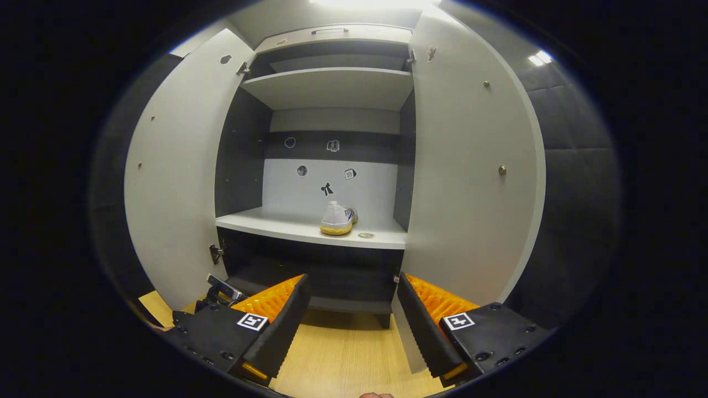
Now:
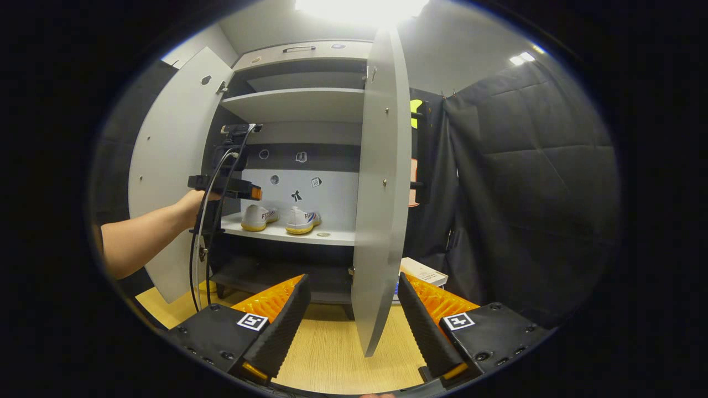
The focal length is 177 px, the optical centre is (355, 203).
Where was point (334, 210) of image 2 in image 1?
[371, 206]
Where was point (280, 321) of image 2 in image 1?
on the gripper
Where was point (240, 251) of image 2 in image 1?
[260, 250]
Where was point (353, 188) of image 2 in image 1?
[391, 182]
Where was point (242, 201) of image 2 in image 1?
[264, 194]
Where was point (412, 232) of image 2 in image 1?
hidden
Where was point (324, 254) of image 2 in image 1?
[356, 255]
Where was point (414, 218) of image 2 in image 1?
hidden
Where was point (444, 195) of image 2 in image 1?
hidden
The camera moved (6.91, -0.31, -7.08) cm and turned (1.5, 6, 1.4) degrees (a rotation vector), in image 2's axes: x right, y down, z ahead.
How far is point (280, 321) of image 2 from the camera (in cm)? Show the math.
Match in image 1: it moves with the camera, so can't triangulate
Depth: about 6.9 cm
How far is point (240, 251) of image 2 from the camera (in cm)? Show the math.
Match in image 1: (260, 250)
Lens distortion: too large to triangulate
Depth: about 59.7 cm
